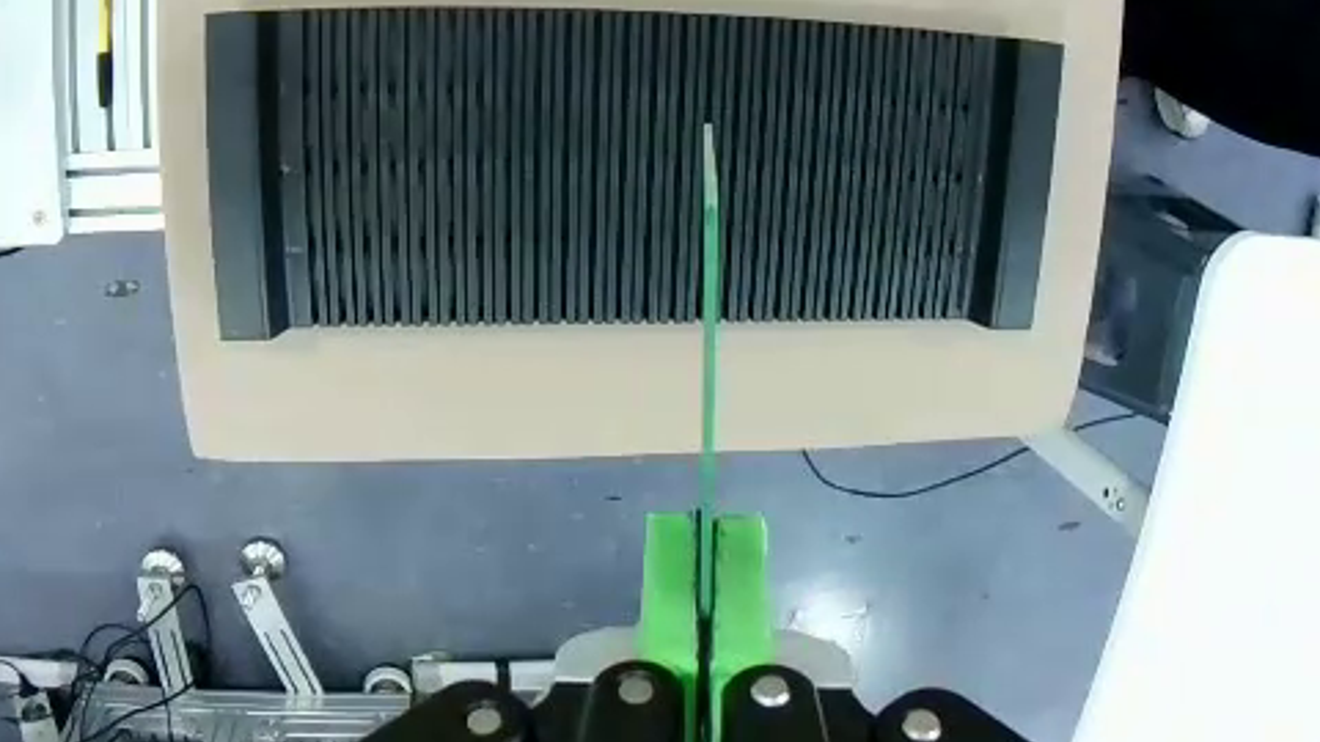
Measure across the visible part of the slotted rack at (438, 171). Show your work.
Physical span ≈ 17.8 cm
Edge pixels: (636, 12), (636, 322)
Apparent span = 322 - 12 = 310 px
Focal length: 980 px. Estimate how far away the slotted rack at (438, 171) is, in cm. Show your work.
Distance from the camera = focal length × physical span / apparent span = 980 × 17.8 / 310 = 56.3 cm
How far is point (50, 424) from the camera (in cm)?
139.2
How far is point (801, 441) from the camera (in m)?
0.640
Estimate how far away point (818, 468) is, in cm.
171.0
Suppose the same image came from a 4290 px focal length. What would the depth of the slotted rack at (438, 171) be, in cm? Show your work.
Distance from the camera = focal length × physical span / apparent span = 4290 × 17.8 / 310 = 246.3 cm
